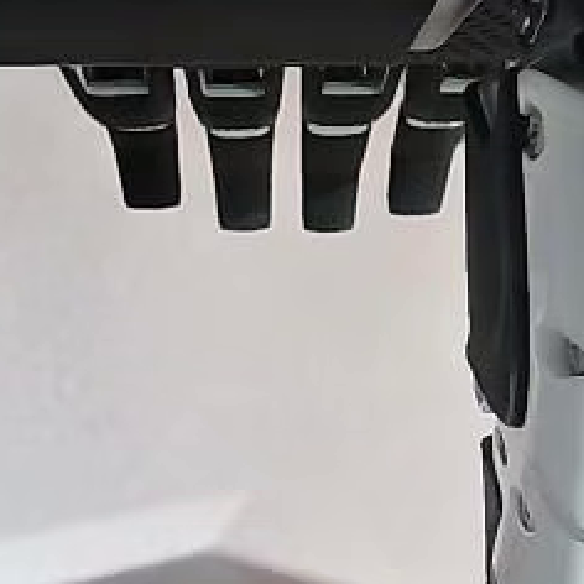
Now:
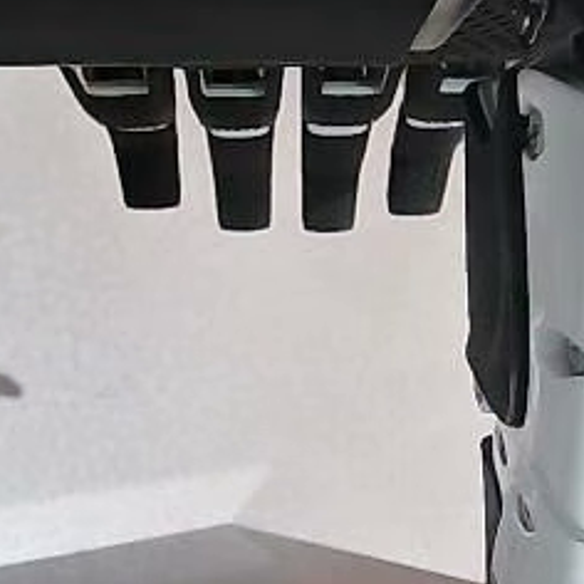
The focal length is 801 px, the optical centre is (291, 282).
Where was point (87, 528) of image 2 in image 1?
[72, 560]
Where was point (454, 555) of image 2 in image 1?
[426, 572]
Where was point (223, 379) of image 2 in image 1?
[204, 408]
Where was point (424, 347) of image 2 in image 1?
[397, 370]
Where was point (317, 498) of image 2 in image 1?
[295, 522]
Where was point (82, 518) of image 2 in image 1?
[68, 550]
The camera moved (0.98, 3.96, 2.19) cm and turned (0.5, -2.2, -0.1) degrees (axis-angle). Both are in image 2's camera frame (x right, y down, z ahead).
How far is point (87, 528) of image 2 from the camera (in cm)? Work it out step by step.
In image 1: (72, 560)
Lens distortion: small
With the camera's turn undone = (72, 560) rotated by (-0.5, 2.2, 0.1) degrees = (104, 565)
Shift in y = 565 - 528 = 37 px
Pixels from centre = 565 - 282 = 283 px
Depth = (focal length × move down - pixels from centre × move ahead) / shift = (801 × 3.96 - 283 × 2.19) / 37 = (3171.96 - 619.77) / 37 = 2552.19 / 37 = 69.0 cm
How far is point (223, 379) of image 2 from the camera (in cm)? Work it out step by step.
In image 1: (204, 408)
Lens distortion: small
With the camera's turn undone = (204, 408) rotated by (-0.5, 2.2, 0.1) degrees = (235, 415)
Shift in y = 415 - 379 = 36 px
Pixels from centre = 415 - 282 = 133 px
Depth = (focal length × move down - pixels from centre × move ahead) / shift = (801 × 3.96 - 133 × 2.19) / 36 = (3171.96 - 291.27) / 36 = 2880.69 / 36 = 80.0 cm
